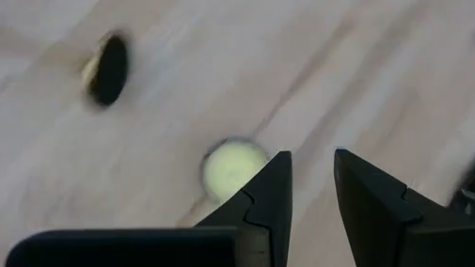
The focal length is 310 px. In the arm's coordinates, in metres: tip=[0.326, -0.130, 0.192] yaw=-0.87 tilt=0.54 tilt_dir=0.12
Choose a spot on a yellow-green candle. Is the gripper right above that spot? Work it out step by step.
Yellow-green candle: pixel (231, 166)
Where the gripper would land: (236, 146)
Error right in the image ≈ -0.003 m
Error up in the image ≈ -0.018 m
Image right, in the arm's axes = (cos(yaw), sin(yaw)) = (cos(-0.87), sin(-0.87)) = (0.645, -0.764)
Image up, in the arm's axes = (-sin(yaw), cos(yaw)) = (0.764, 0.645)
Move = error right × image right + error up × image up = -0.003 × (0.645, -0.764) + (-0.018) × (0.764, 0.645) = (-0.016, -0.009) m
New position = tip + move = (0.326, -0.130) + (-0.016, -0.009) = (0.310, -0.139) m
Length of the move = √((-0.016)² + (-0.009)²) = 0.018 m
Lined up (within 0.02 m)? 0.018 < 0.02, so yes
